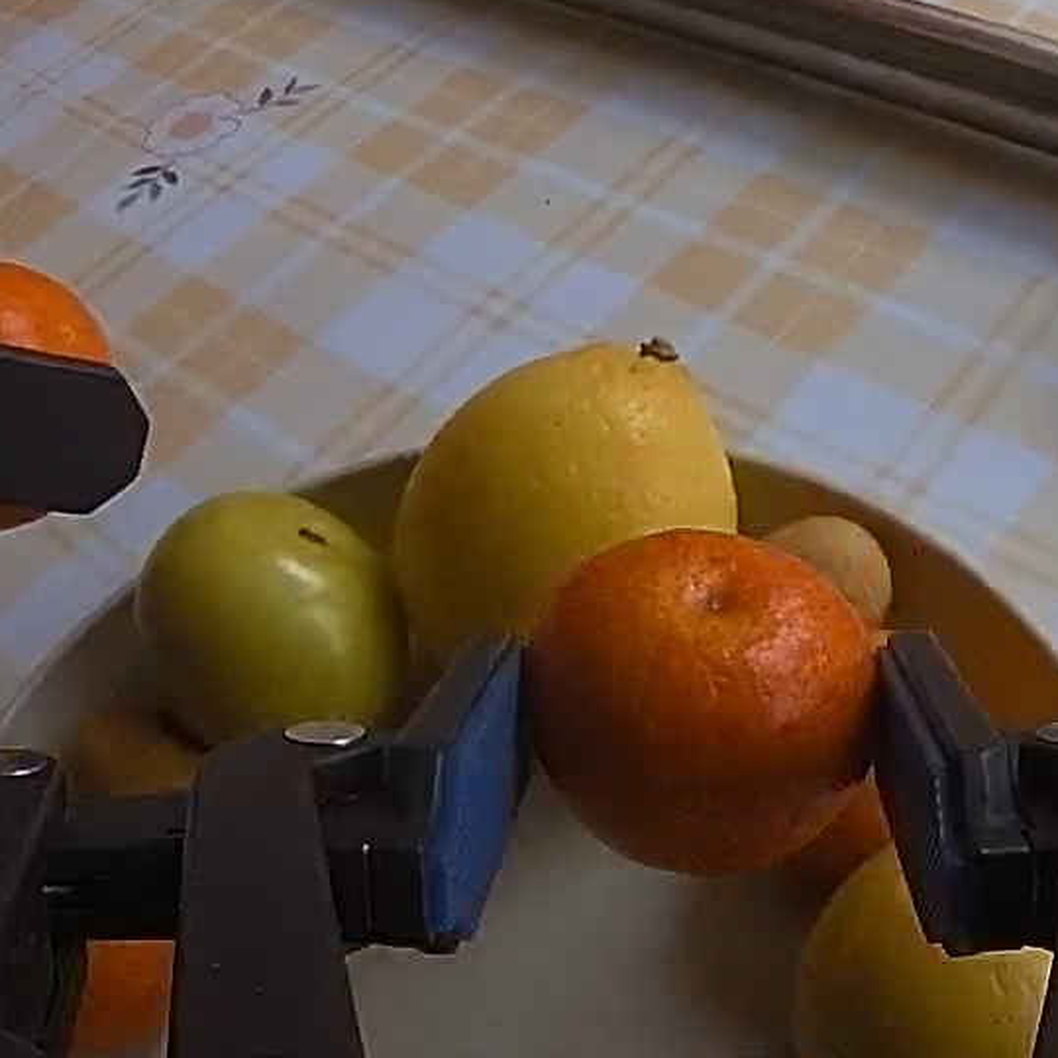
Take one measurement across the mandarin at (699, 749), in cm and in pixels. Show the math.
Real size ≈ 3.3 cm
Edges: (699, 530), (699, 872)
Size in the image = 872 - 530 = 342 px
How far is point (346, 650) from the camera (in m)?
0.230
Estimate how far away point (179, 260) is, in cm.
37.0
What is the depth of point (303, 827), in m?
0.084
